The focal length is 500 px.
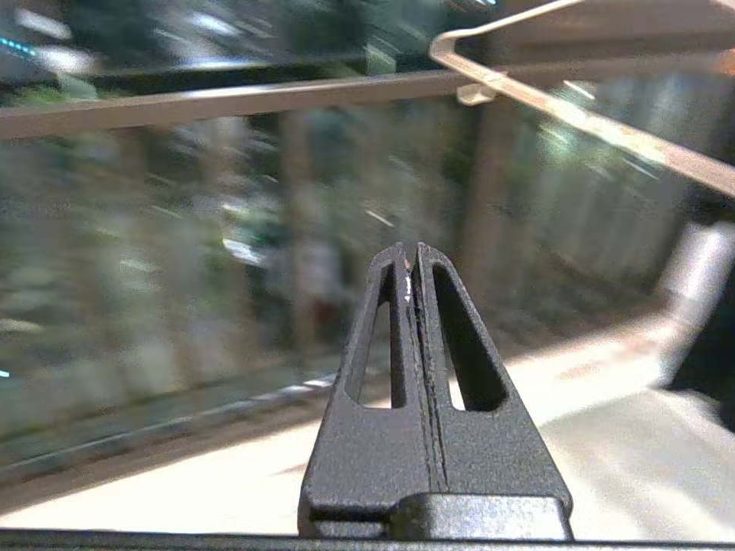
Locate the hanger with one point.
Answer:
(640, 145)

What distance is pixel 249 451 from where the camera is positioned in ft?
3.717

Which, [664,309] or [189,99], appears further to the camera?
[664,309]

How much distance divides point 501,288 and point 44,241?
0.913m

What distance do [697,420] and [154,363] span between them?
157.0 centimetres

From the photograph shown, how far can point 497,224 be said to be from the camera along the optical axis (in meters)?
1.034

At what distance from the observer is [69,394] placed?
93.7 centimetres

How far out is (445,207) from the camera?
0.979 meters

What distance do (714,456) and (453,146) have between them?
1289mm

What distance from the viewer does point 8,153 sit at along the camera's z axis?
71.1 cm

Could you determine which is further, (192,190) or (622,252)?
(622,252)

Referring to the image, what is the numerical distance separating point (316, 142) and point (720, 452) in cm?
150.5

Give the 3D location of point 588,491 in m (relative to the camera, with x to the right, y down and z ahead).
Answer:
(0.605, 0.591, 1.354)

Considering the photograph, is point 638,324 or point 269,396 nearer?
point 269,396

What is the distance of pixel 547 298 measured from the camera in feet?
4.120

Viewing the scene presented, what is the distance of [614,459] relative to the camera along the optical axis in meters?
1.436

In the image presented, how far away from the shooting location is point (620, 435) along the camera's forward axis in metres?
1.497

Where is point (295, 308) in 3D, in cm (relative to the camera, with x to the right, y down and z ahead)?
(-14.4, 6.6, 100.7)
